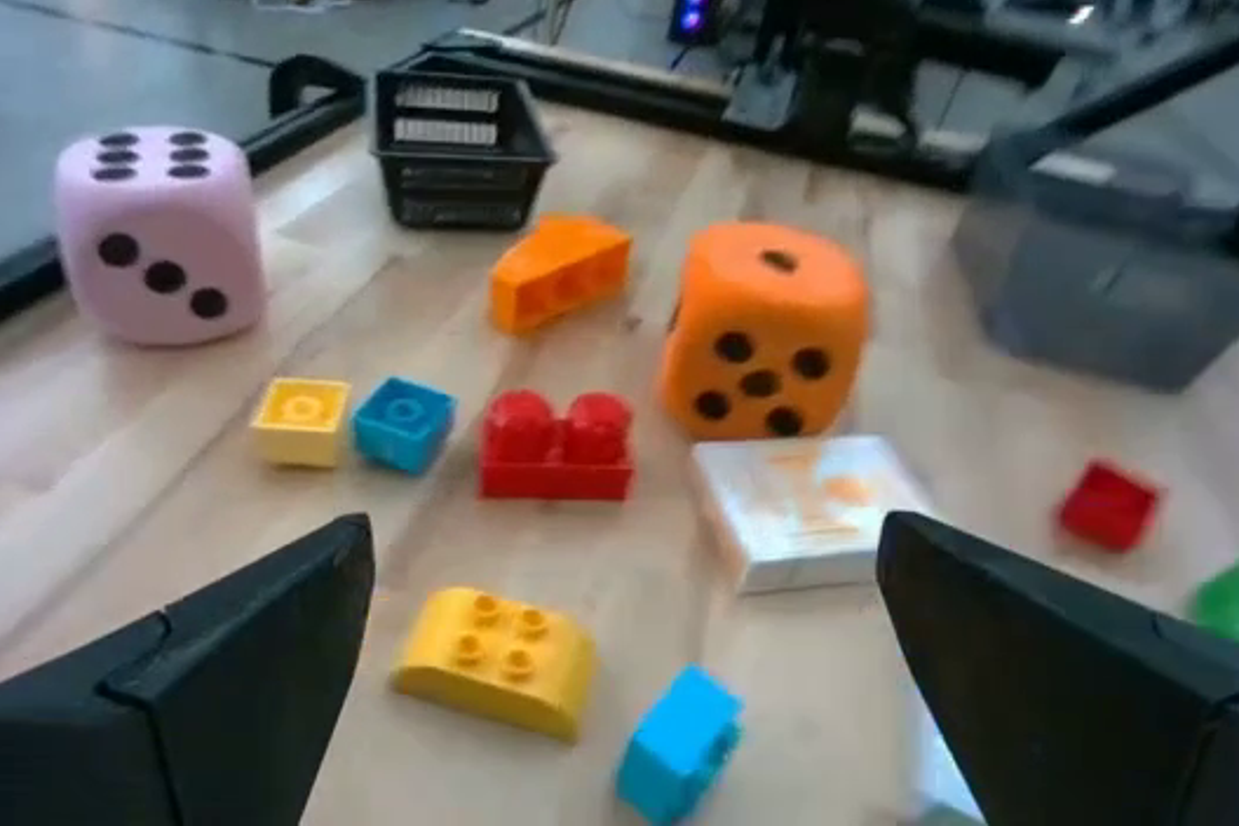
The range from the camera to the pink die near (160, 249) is 32.9 cm.
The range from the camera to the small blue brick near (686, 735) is 21.3 cm.
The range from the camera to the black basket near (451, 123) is 57.5 cm.
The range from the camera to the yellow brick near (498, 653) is 23.8 cm.
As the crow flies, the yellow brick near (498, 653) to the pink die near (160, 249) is 23.2 cm.
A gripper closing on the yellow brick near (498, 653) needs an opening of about 3.6 cm.
